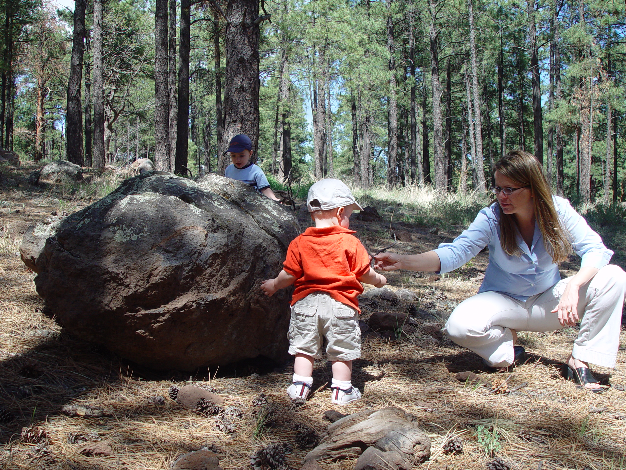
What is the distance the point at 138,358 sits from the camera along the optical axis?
258 cm

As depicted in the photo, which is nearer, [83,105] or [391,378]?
[391,378]

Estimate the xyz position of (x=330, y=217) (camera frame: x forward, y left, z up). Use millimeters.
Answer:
(2518, -107, 109)

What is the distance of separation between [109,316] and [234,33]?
14.3 feet

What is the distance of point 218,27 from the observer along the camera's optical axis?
1344 centimetres

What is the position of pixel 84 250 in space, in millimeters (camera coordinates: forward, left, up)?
(2404, 1322, -88)

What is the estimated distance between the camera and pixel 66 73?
83.1ft

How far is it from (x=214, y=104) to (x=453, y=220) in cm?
2907

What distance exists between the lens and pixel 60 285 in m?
2.42

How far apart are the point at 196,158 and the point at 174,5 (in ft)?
110

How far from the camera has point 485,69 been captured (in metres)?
29.0

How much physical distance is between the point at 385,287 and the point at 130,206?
10.7 ft

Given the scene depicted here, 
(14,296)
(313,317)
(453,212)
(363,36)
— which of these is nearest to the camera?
(313,317)

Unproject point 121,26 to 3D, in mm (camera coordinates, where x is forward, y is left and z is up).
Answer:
(20516, 9462, 10295)

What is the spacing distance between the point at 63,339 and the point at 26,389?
0.59 m

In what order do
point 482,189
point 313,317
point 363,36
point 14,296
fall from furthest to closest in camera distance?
point 363,36 → point 482,189 → point 14,296 → point 313,317

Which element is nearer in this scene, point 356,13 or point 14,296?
point 14,296

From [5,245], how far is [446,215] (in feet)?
26.3

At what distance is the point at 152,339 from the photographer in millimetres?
2455

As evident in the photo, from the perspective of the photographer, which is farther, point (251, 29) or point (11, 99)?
point (11, 99)

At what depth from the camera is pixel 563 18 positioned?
2530cm

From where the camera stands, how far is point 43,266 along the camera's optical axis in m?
2.56

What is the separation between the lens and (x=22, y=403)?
7.11 ft
